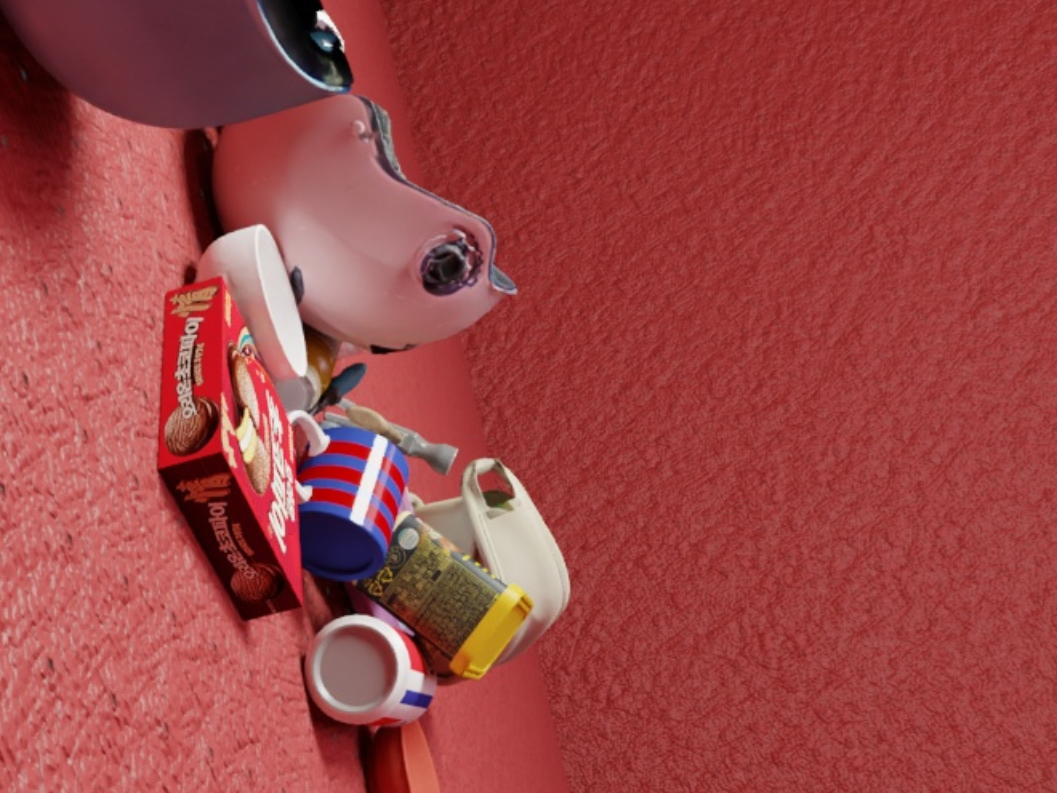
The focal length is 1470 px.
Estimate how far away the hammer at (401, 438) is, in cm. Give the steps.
Edge pixels: (329, 410), (454, 460)
True size across the view ≈ 10.9 cm
Size in the image = sqrt((454 - 329)^2 + (460 - 410)^2) = 135 px
Depth = focal length * true size / size in the image = 1470 * 10.9 / 135 = 118.7 cm
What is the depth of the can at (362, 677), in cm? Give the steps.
Edge pixels: (304, 678), (436, 678)
True size across the view ≈ 9.0 cm
Size in the image = 436 - 304 = 132 px
Depth = focal length * true size / size in the image = 1470 * 9.0 / 132 = 100.2 cm
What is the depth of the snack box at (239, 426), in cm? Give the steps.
Edge pixels: (206, 279), (243, 619)
True size across the view ≈ 20.1 cm
Size in the image = sqrt((243 - 206)^2 + (619 - 279)^2) = 342 px
Depth = focal length * true size / size in the image = 1470 * 20.1 / 342 = 86.4 cm
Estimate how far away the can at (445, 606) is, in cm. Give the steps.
Edge pixels: (391, 538), (521, 627)
True size across the view ≈ 11.3 cm
Size in the image = sqrt((521 - 391)^2 + (627 - 538)^2) = 158 px
Depth = focal length * true size / size in the image = 1470 * 11.3 / 158 = 105.1 cm
